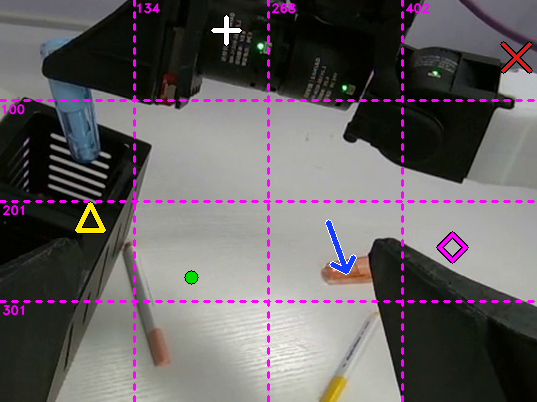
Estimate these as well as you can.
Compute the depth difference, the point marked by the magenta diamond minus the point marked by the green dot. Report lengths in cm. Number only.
16.6
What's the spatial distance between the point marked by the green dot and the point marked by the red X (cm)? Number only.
83.2
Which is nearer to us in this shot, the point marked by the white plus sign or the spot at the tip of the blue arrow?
point marked by the white plus sign
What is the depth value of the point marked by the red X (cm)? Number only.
97.5
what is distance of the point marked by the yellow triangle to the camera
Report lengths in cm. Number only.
32.4
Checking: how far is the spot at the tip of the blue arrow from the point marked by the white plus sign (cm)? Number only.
32.5
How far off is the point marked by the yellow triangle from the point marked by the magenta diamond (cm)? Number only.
47.7
